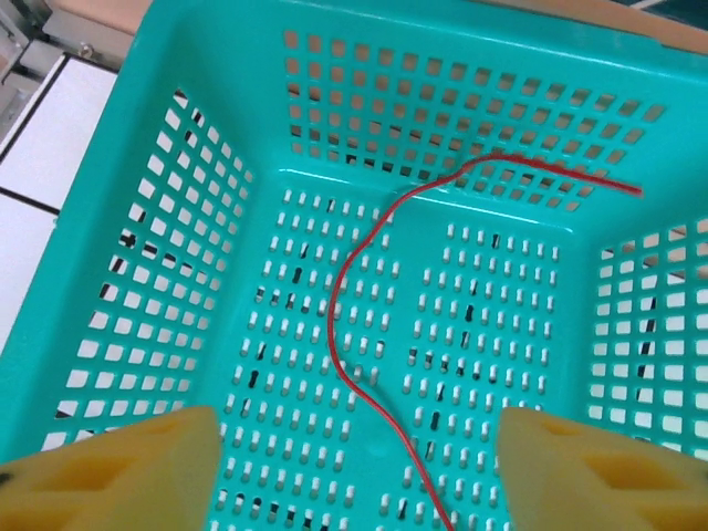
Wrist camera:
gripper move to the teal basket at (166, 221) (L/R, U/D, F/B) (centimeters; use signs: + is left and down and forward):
8.0, -0.8, 10.4
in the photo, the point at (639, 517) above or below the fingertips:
below
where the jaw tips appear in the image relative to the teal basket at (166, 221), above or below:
below
